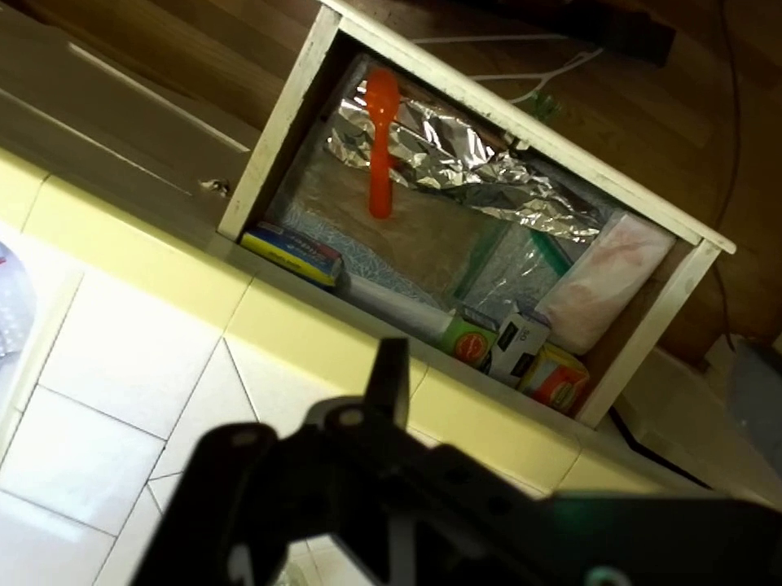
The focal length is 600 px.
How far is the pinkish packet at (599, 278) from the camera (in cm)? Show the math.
Real span ≈ 7.2 cm
Opposite edges: (576, 260), (628, 302)
Span in the image = √((628 − 576)² + (302 − 260)²) = 67 px
Distance = focal length × real span ÷ span in the image = 600 × 7.2 ÷ 67 = 64.5 cm
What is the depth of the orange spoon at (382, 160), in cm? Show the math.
Real span ≈ 14.9 cm
Opposite edges: (382, 69), (382, 218)
Span in the image = 218 − 69 = 149 px
Distance = focal length × real span ÷ span in the image = 600 × 14.9 ÷ 149 = 60.0 cm
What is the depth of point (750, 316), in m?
1.436
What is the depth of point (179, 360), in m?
0.472
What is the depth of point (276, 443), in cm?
10.9
